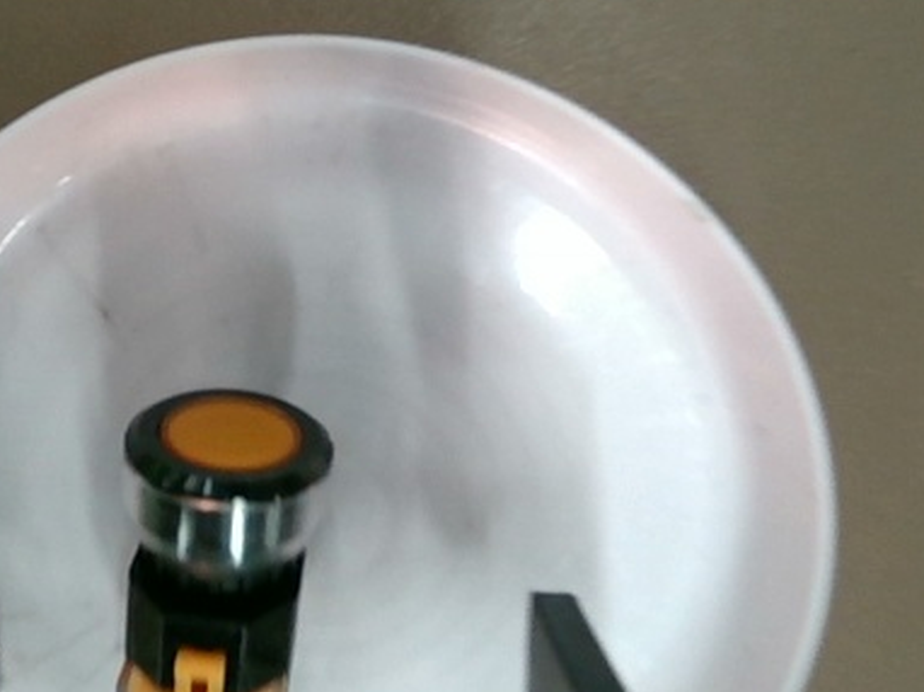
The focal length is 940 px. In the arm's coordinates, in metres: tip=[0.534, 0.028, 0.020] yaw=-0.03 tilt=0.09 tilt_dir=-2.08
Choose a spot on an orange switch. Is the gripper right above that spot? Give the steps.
Orange switch: pixel (218, 601)
Spot straight below the gripper: (270, 617)
Gap right in the image ≈ -0.007 m
Gap up in the image ≈ 0.011 m
Image right, in the arm's axes = (cos(yaw), sin(yaw)) = (cos(-0.03), sin(-0.03)) = (1.000, -0.030)
Image up, in the arm's axes = (-sin(yaw), cos(yaw)) = (0.030, 1.000)
Move = gap right · image right + gap up · image up = -0.007 · (1.000, -0.030) + 0.011 · (0.030, 1.000) = (-0.007, 0.011) m
Target = tip + move = (0.534, 0.028) + (-0.007, 0.011) = (0.527, 0.039) m
Length of the move = √((-0.007)² + 0.011²) = 0.013 m
Lined up (within 0.02 m)? 0.013 < 0.02, so yes
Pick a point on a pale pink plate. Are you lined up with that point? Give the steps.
Pale pink plate: pixel (593, 349)
Spot straight below the gripper: (270, 617)
Gap right in the image ≈ 0.058 m
Gap up in the image ≈ 0.045 m
Image right, in the arm's axes = (cos(yaw), sin(yaw)) = (cos(-0.03), sin(-0.03)) = (1.000, -0.030)
Image up, in the arm's axes = (-sin(yaw), cos(yaw)) = (0.030, 1.000)
Move = gap right · image right + gap up · image up = 0.058 · (1.000, -0.030) + 0.045 · (0.030, 1.000) = (0.059, 0.043) m
Target = tip + move = (0.534, 0.028) + (0.059, 0.043) = (0.593, 0.071) m
Length of the move = √(0.059² + 0.043²) = 0.073 m
Lined up (within 0.02 m)? 0.073 ≥ 0.02, so no
